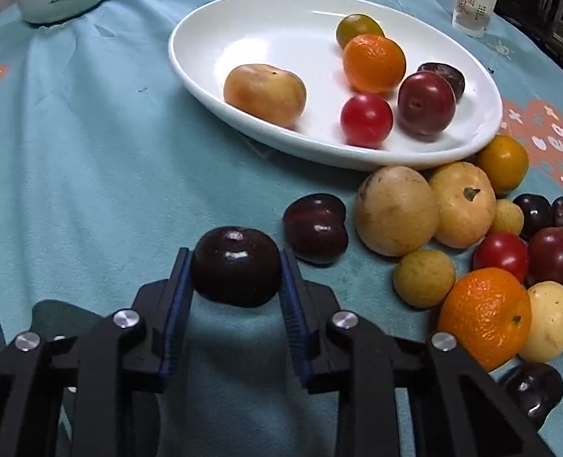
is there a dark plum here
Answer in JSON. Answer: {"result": true}
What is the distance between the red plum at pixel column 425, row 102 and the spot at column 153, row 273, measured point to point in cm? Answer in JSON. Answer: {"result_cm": 17.3}
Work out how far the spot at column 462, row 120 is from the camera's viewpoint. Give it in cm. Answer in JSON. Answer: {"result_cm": 21.4}
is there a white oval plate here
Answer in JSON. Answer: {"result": true}
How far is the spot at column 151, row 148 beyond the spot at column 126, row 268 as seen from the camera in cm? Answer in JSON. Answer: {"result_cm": 4.3}
